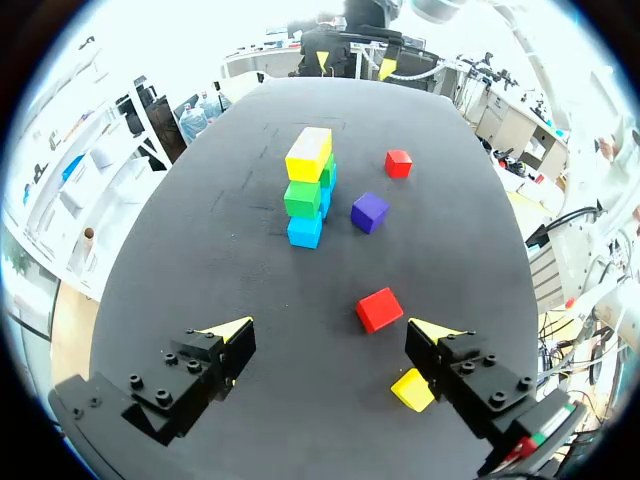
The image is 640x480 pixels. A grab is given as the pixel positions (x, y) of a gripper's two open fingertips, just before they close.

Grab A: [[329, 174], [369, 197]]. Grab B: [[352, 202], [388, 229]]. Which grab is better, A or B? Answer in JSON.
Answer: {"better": "B", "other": "misses"}

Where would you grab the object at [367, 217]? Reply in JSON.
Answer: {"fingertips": [[344, 235], [393, 205]]}

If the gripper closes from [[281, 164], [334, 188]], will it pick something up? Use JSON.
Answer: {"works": true}

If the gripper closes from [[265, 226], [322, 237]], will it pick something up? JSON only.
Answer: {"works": false, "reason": "slips"}

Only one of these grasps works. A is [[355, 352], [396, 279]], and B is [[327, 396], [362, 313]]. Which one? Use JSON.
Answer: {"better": "A", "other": "finger_hits_object"}

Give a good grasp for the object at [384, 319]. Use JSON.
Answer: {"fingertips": [[351, 326], [399, 300]]}

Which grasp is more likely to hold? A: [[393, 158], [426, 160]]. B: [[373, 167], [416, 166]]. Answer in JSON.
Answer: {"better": "B", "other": "finger_hits_object"}

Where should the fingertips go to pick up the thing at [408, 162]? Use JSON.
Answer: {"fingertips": [[372, 159], [420, 179]]}

